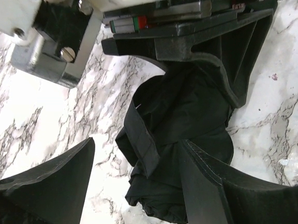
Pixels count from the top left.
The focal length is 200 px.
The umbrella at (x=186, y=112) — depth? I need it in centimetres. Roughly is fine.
It's roughly 16 cm from the lens.
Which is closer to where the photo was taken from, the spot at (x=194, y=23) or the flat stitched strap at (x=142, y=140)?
The spot at (x=194, y=23), I think.
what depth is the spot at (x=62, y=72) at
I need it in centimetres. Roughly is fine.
9 cm.
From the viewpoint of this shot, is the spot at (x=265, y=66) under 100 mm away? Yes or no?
no
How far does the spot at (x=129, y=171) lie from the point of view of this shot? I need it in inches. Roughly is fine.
Somewhere near 9 in.
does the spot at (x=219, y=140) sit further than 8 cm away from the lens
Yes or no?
yes
